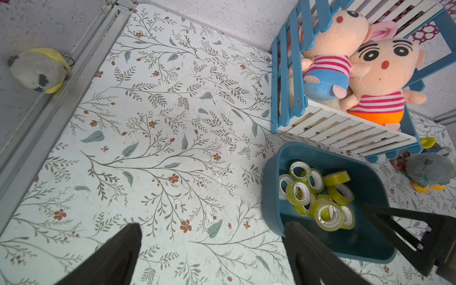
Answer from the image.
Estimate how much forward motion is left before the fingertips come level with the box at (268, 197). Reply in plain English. The box at (268, 197) is 0.150 m ahead.
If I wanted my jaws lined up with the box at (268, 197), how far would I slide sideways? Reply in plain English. My estimate is 0.093 m to the right.
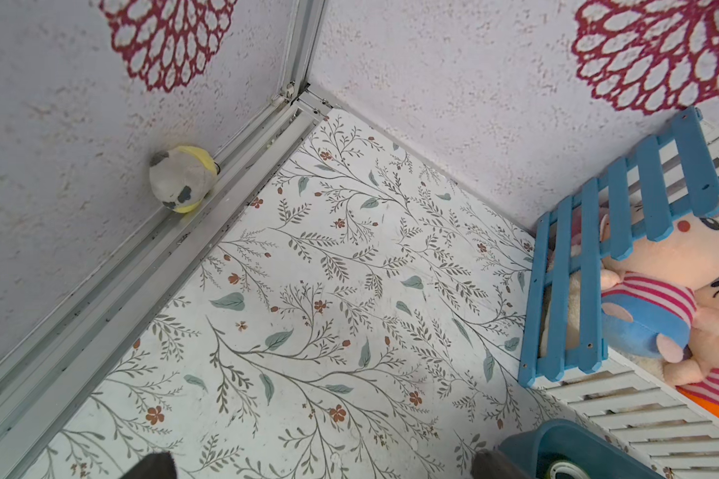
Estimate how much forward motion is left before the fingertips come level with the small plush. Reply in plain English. The small plush is 0.292 m ahead.
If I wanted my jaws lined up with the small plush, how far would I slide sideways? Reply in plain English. My estimate is 0.156 m to the left.
